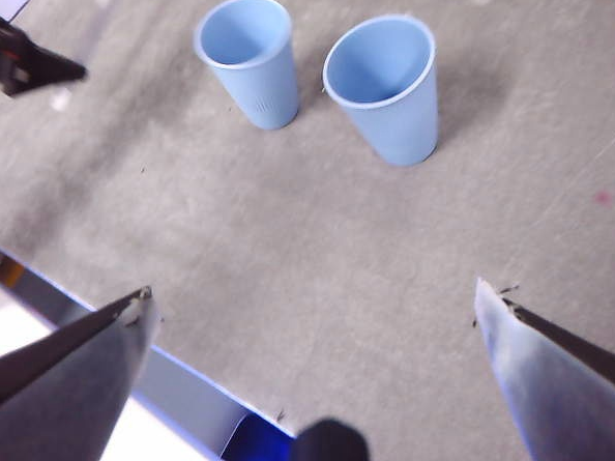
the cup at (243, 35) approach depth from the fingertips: 14in.
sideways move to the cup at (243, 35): Left: 3in.
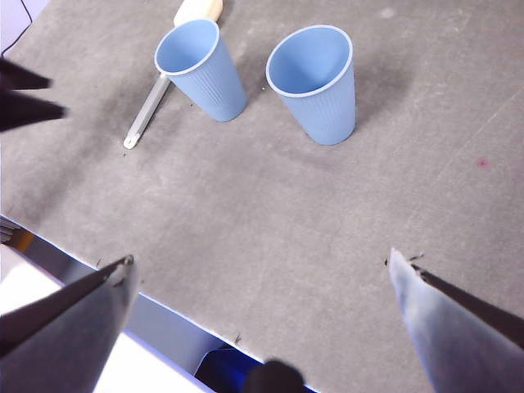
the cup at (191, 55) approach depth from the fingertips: 15in.
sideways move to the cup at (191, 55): Left: 4in.
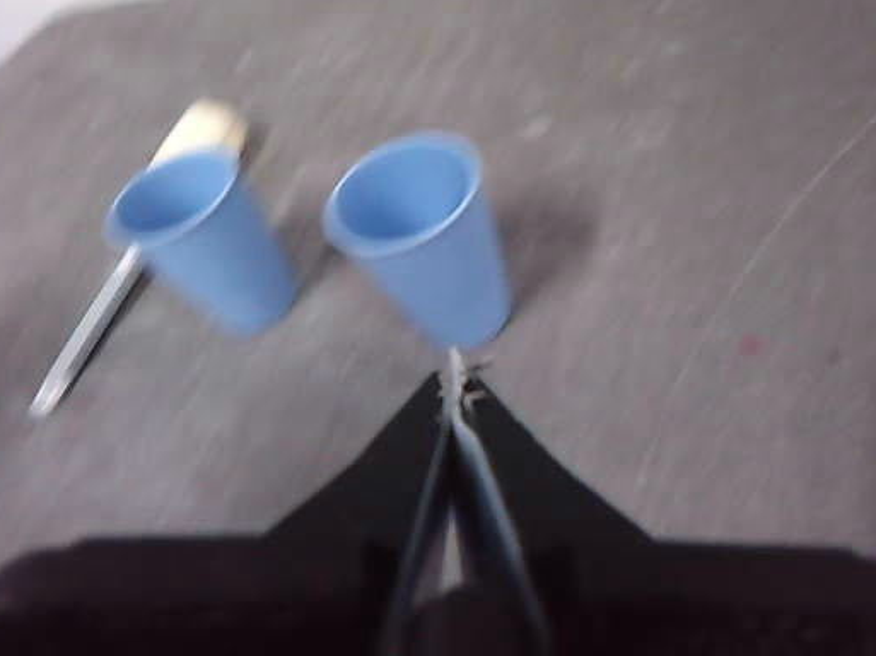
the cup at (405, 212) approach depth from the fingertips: 12in.
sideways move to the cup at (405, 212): Left: 1in.
